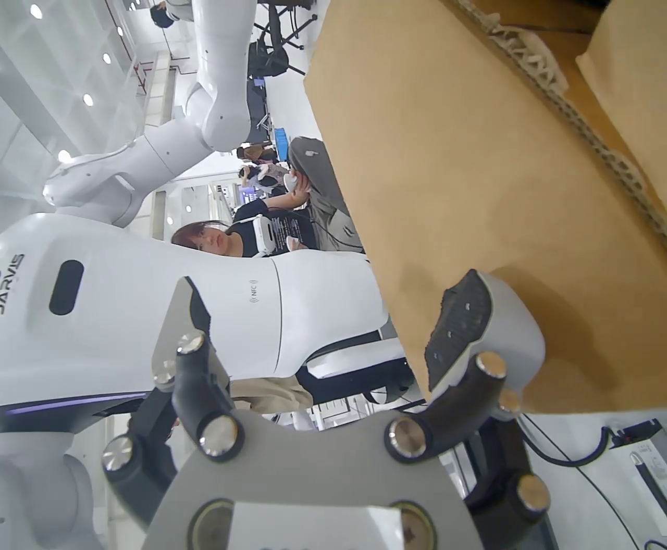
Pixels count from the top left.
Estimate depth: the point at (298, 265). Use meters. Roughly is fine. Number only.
0.42

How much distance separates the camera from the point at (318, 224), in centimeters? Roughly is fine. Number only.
108

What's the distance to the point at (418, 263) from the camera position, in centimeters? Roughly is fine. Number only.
15

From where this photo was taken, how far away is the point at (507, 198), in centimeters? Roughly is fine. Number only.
10

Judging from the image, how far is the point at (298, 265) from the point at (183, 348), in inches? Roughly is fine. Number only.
13

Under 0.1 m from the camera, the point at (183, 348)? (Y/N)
Y.

